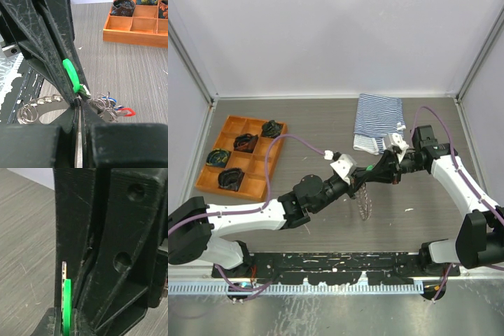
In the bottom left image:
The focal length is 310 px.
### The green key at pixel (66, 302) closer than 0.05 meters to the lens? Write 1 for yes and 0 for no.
0

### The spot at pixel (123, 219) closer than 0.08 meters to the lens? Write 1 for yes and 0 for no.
0

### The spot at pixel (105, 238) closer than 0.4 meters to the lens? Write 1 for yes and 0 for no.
1

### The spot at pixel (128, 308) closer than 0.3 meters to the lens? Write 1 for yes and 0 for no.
1

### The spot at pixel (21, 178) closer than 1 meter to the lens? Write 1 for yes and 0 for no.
1

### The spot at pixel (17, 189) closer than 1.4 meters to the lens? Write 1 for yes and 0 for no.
1

